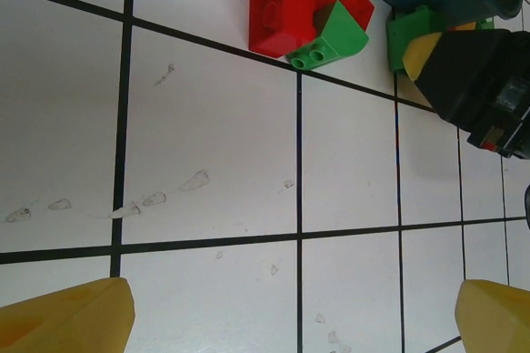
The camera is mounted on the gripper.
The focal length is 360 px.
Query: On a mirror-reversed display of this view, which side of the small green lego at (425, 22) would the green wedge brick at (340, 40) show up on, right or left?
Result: right
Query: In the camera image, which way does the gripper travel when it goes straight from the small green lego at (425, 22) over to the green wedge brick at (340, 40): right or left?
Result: left
